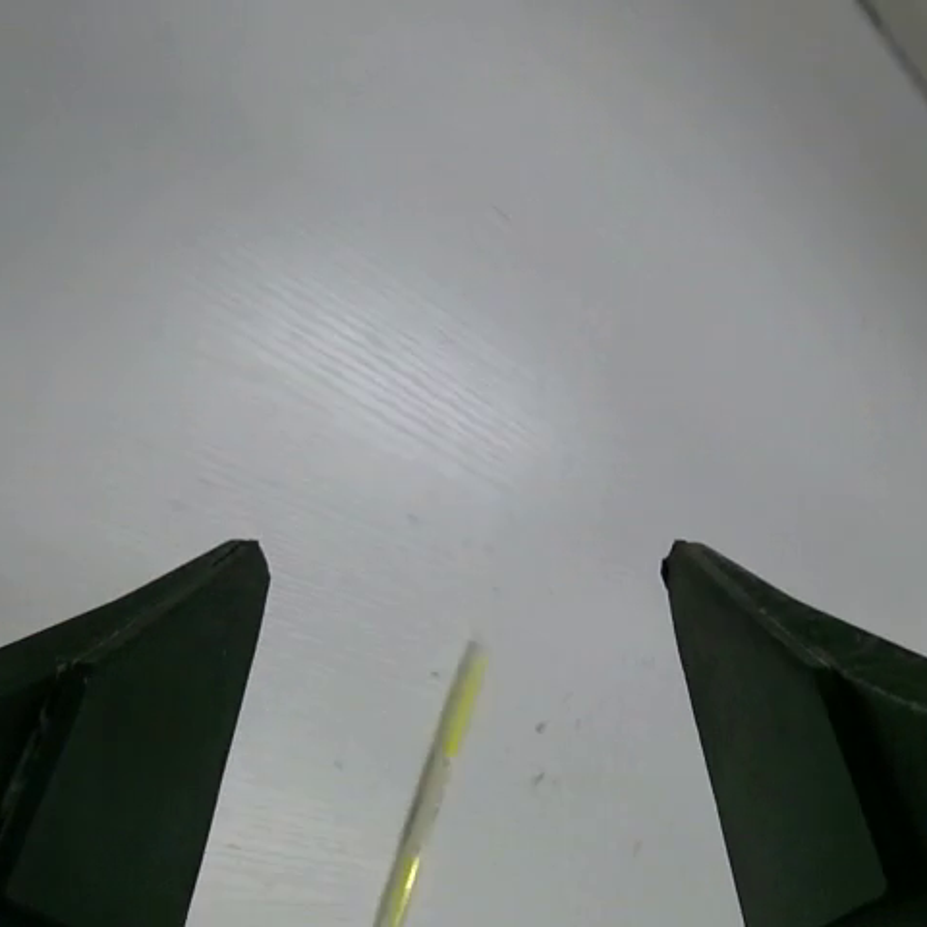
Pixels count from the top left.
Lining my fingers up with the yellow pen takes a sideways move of 0.009 metres to the left.
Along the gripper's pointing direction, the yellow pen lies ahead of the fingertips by 0.057 metres.
